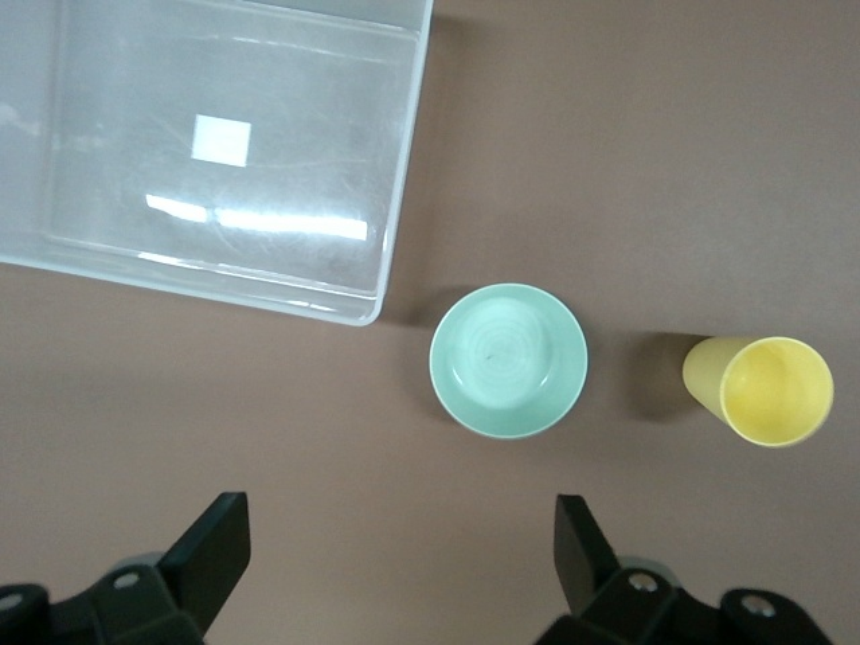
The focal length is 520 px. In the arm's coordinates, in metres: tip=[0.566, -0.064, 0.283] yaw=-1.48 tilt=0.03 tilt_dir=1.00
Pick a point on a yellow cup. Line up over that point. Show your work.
Yellow cup: pixel (769, 386)
Spot straight below the gripper: (430, 378)
Offset right in the image ~ 0.266 m
Offset up in the image ~ -0.004 m
Image right, in the arm's axes = (cos(yaw), sin(yaw)) = (cos(-1.48), sin(-1.48)) = (0.091, -0.996)
Image up, in the arm's axes = (-sin(yaw), cos(yaw)) = (0.996, 0.091)
Move = offset right * image right + offset up * image up = 0.266 * (0.091, -0.996) + (-0.004) * (0.996, 0.091) = (0.020, -0.265) m
Target = tip + move = (0.566, -0.064) + (0.020, -0.265) = (0.586, -0.329) m
Distance to move = sqrt(0.020**2 + (-0.265)**2) = 0.266 m
Lined up already (within 0.02 m)? 0.266 >= 0.02, so no
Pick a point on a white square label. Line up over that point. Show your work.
White square label: pixel (222, 140)
Spot straight below the gripper: (430, 378)
Offset right in the image ~ -0.167 m
Offset up in the image ~ 0.200 m
Image right, in the arm's axes = (cos(yaw), sin(yaw)) = (cos(-1.48), sin(-1.48)) = (0.091, -0.996)
Image up, in the arm's axes = (-sin(yaw), cos(yaw)) = (0.996, 0.091)
Move = offset right * image right + offset up * image up = -0.167 * (0.091, -0.996) + 0.200 * (0.996, 0.091) = (0.184, 0.185) m
Target = tip + move = (0.566, -0.064) + (0.184, 0.185) = (0.750, 0.121) m
Distance to move = sqrt(0.184**2 + 0.185**2) = 0.261 m
Lined up already (within 0.02 m)? 0.261 >= 0.02, so no
